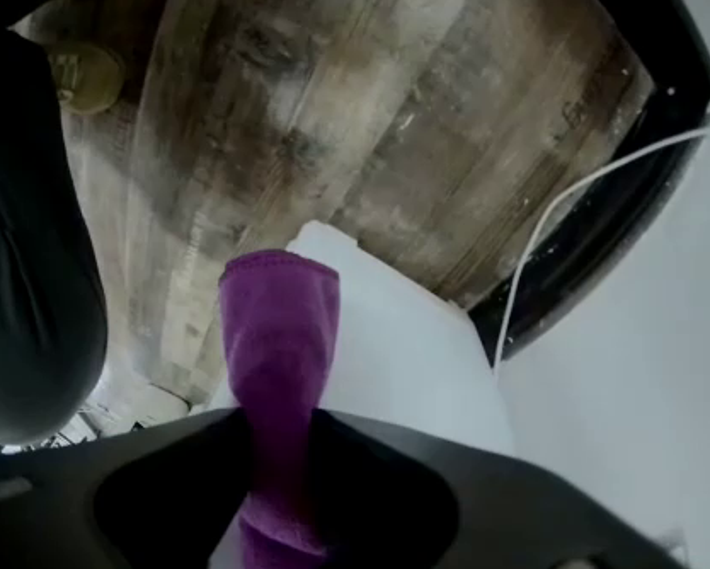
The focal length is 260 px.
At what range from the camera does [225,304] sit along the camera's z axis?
10.3 cm

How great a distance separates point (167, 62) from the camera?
0.185 m

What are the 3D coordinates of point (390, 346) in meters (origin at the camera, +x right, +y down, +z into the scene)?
(0.031, 0.053, 0.223)

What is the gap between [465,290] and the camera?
375 mm

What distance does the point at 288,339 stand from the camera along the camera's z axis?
99mm

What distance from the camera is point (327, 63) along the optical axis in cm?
21.3

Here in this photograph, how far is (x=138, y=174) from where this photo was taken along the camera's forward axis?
0.861ft

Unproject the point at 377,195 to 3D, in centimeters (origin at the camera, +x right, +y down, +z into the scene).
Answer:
(2.8, -10.4, 29.8)

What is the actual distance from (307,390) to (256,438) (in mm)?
29

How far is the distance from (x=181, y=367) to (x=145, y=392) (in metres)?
0.307

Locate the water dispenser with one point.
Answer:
(390, 329)

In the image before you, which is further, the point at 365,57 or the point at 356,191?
the point at 356,191

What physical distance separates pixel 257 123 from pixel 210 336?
41.1 centimetres

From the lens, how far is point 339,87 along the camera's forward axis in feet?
0.747

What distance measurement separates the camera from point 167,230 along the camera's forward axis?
319mm

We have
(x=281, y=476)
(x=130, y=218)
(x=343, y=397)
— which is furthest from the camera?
(x=130, y=218)

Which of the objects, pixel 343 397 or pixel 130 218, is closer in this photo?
pixel 343 397

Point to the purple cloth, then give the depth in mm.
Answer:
[276,355], 96 mm

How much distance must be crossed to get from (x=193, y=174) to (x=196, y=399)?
688 millimetres
